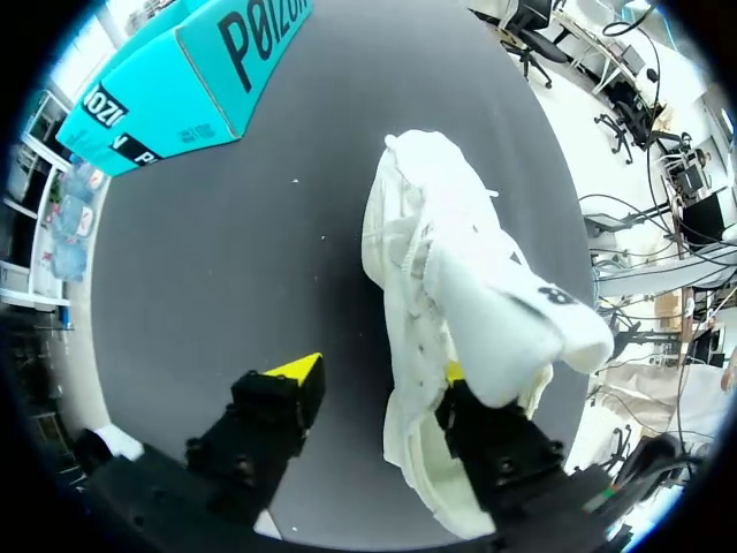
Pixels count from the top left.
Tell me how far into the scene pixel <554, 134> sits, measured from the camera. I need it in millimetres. It's about 247 mm away.
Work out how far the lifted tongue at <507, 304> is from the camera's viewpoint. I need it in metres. 0.057 m from the camera.
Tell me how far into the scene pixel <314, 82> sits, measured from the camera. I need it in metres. Approximately 0.222 m.
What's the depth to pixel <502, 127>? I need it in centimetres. Pixel <502, 127> sits about 23.4 cm away.
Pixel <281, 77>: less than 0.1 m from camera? nope
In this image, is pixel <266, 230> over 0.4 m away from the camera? nope
